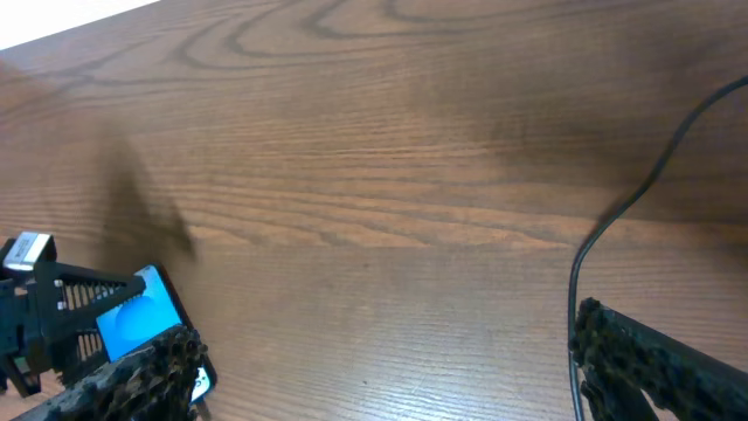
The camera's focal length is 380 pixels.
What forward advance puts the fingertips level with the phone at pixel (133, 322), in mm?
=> 233
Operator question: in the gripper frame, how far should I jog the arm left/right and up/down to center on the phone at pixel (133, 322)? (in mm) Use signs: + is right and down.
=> -247, 198
